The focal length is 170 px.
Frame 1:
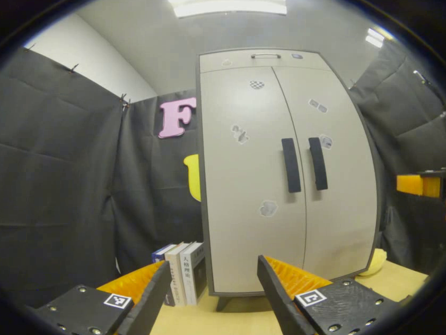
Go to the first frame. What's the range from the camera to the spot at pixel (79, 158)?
27.0 inches
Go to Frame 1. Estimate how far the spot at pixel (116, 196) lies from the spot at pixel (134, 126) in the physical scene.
21.6 inches
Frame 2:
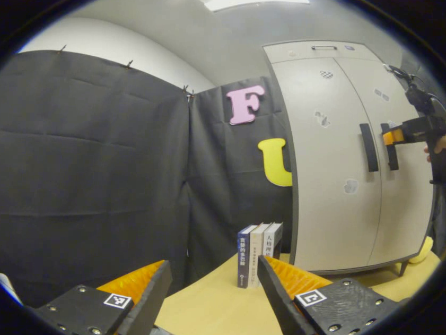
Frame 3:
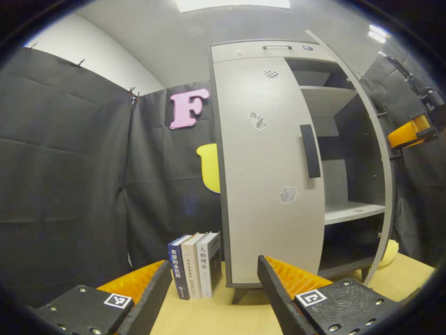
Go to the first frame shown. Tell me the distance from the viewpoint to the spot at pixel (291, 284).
3.1 inches
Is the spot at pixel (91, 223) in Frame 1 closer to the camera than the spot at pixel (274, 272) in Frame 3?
No
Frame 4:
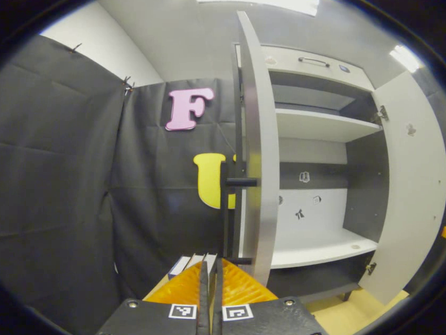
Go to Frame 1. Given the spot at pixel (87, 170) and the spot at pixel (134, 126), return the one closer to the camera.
The spot at pixel (87, 170)
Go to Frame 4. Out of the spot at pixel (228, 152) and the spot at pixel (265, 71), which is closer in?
The spot at pixel (265, 71)
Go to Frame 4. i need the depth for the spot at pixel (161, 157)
37.8 inches
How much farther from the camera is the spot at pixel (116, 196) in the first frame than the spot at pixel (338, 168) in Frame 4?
9.9 inches
